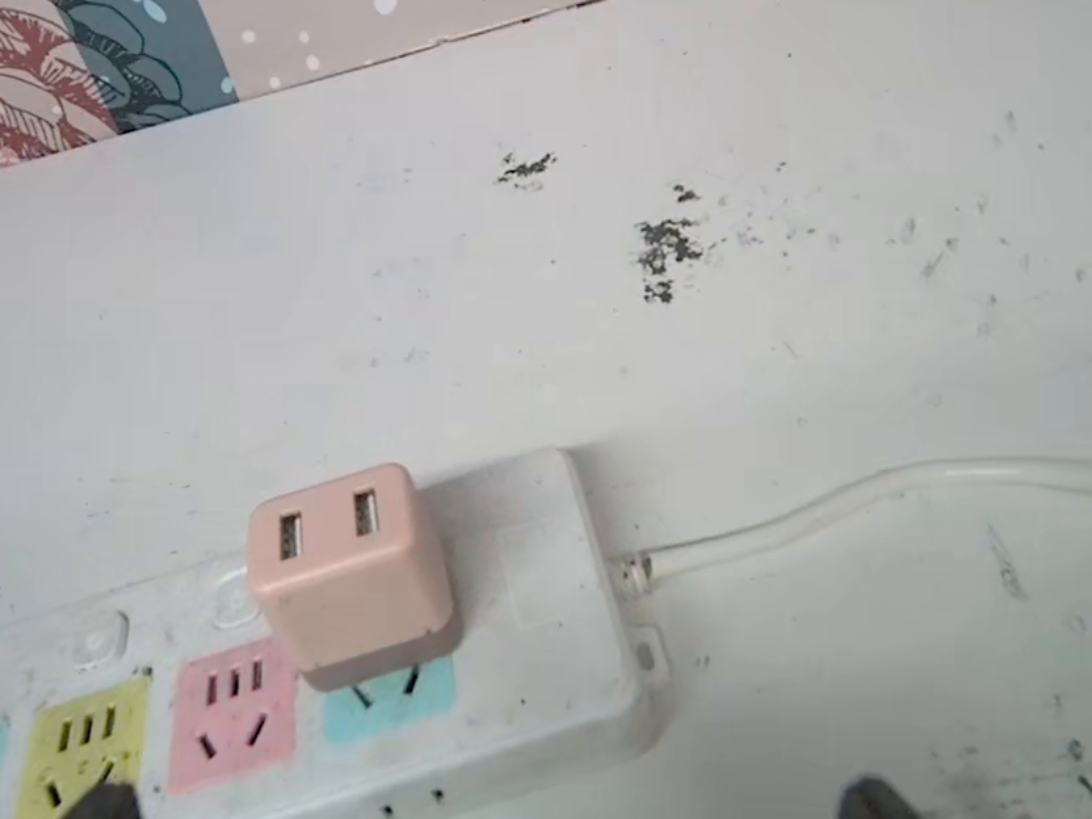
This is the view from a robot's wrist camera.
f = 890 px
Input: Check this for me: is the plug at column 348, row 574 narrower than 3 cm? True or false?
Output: false
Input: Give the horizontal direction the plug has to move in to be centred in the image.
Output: right
